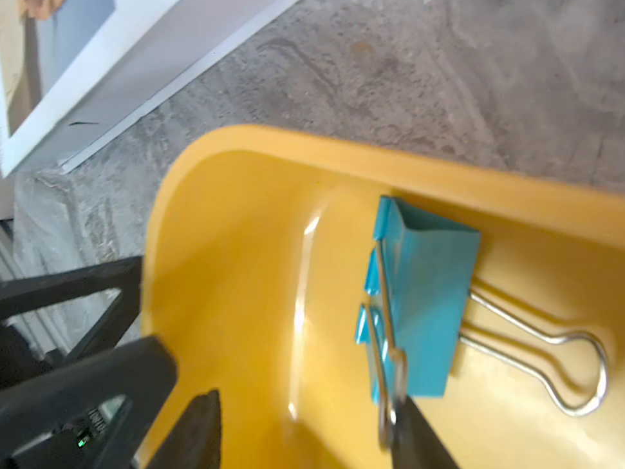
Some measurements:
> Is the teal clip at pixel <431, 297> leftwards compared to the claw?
No
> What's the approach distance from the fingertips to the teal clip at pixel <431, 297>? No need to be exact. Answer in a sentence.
The along-axis distance from the fingertips to the teal clip at pixel <431, 297> works out to 3 centimetres.
